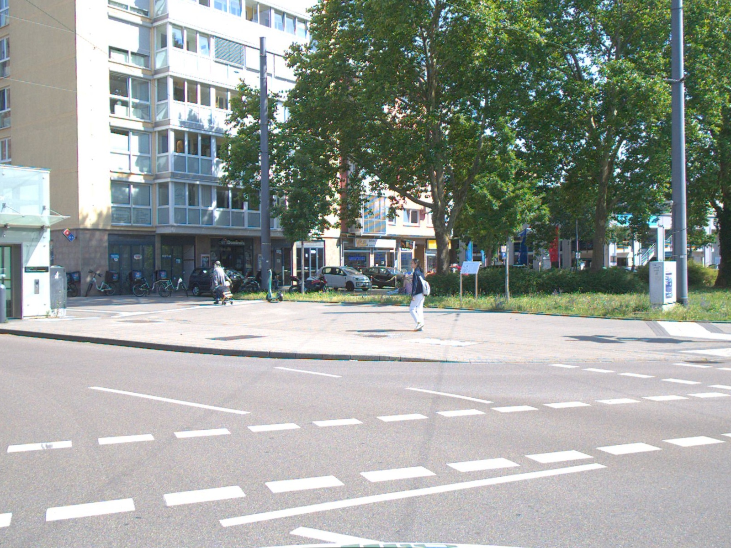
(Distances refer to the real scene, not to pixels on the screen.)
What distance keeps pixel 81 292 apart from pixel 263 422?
1285 inches

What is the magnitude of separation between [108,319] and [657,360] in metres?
15.4

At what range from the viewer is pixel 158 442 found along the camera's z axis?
6.28 meters

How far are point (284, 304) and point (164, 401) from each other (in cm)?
1702

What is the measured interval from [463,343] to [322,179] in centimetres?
2046

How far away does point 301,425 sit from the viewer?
701cm

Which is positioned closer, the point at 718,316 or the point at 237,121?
the point at 718,316

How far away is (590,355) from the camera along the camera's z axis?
13.1 metres

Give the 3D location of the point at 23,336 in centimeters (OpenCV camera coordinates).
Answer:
(-759, 133, 1631)

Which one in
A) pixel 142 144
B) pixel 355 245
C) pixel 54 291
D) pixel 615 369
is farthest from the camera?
pixel 355 245

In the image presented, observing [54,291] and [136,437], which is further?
[54,291]

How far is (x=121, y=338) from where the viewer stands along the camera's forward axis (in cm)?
1508

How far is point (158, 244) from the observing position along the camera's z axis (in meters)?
40.5

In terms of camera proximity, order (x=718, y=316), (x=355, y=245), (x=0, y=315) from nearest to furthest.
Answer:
(x=718, y=316)
(x=0, y=315)
(x=355, y=245)

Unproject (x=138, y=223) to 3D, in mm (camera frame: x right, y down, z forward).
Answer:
(-12226, -2584, 39607)

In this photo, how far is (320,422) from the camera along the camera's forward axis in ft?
23.1

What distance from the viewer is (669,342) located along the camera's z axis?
14.8m

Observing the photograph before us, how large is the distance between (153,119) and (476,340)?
30061 millimetres

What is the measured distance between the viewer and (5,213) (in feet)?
69.3

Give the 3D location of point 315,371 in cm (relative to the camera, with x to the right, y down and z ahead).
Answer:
(-75, 138, 1100)

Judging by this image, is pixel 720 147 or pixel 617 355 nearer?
pixel 617 355

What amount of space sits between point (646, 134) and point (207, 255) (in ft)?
80.5

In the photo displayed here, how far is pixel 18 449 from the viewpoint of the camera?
19.9 ft
